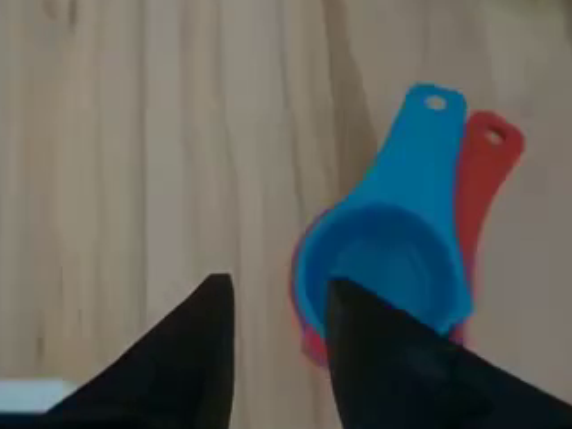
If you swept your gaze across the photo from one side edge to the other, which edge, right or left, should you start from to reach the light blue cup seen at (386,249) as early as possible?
Right
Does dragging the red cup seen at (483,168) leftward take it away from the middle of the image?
No
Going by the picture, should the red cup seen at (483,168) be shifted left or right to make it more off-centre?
Right
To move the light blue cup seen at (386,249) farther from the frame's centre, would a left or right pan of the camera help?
Left
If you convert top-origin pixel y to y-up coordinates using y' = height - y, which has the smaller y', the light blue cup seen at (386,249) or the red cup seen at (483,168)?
The light blue cup
